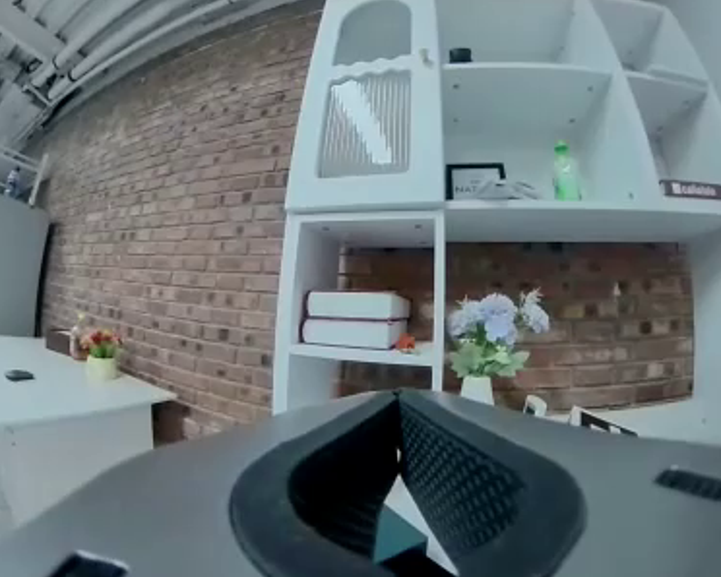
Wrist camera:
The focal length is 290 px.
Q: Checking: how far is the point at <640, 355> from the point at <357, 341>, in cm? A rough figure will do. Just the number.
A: 76
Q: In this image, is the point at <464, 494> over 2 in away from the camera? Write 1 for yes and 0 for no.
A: 1
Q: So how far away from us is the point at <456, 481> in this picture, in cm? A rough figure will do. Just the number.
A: 7
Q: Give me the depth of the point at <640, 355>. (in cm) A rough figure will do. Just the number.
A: 58
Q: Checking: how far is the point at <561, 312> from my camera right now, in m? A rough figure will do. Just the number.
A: 0.66
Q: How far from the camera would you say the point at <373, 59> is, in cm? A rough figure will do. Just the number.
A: 52
